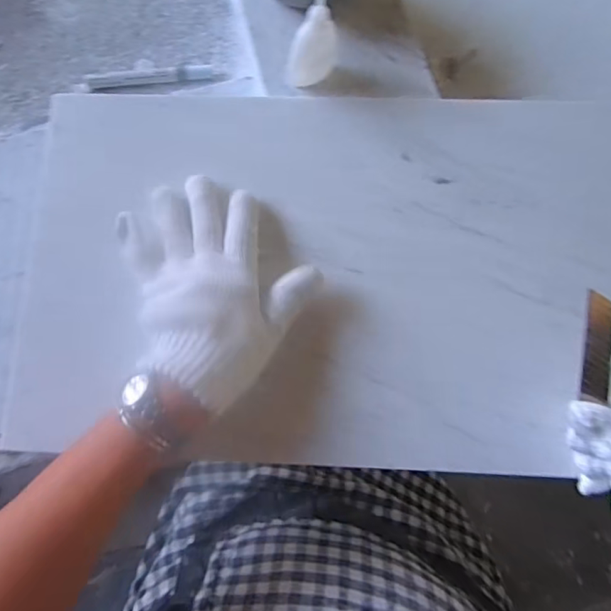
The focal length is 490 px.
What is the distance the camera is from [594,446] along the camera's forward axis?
349 mm

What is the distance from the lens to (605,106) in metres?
0.444

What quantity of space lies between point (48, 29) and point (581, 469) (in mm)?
663

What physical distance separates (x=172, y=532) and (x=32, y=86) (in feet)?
1.621

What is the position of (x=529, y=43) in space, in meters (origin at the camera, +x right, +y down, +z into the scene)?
(0.259, -0.312, 0.590)

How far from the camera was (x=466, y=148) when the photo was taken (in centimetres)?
42.8

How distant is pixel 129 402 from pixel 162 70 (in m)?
0.371

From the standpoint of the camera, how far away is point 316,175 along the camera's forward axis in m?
0.419

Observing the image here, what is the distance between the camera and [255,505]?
18.16 inches

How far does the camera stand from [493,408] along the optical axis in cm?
40.6

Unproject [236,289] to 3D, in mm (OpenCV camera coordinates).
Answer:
(-52, -13, 353)

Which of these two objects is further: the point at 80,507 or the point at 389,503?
the point at 389,503

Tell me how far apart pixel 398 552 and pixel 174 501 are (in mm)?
210

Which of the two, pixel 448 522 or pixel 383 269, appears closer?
pixel 383 269

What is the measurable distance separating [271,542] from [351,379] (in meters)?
0.147

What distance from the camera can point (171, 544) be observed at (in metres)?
0.462

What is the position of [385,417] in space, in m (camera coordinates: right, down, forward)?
(0.060, 0.086, 0.412)

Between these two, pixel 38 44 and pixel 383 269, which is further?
pixel 38 44

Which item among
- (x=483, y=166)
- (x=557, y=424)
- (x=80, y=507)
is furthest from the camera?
(x=483, y=166)

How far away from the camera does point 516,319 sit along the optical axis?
41.4 centimetres

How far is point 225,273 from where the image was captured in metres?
0.360

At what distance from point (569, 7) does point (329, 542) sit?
24.15 inches

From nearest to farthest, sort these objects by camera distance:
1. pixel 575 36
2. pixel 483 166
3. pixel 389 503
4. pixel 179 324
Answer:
pixel 179 324
pixel 483 166
pixel 389 503
pixel 575 36
